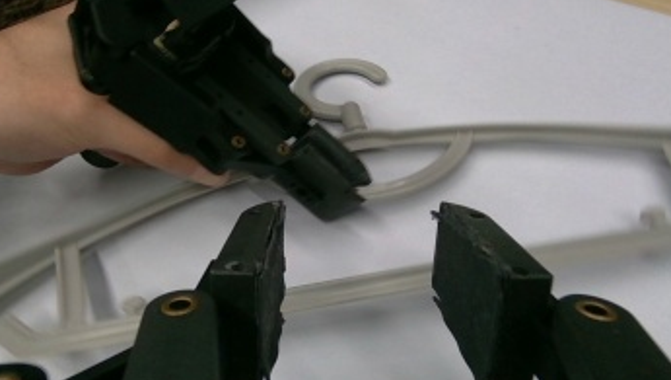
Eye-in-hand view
Q: Tell me if the spot at (x=421, y=123) is nearer to the camera than 65 cm.
A: yes
Q: Who is nearer to the camera, the hook or the spot at (x=526, y=262)?
A: the spot at (x=526, y=262)
Q: Please tell me the depth of the spot at (x=170, y=57) as seen from the camera.
A: around 15.9 cm
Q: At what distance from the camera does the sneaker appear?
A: sneaker not found
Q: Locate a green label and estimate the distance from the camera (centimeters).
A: no green label in view
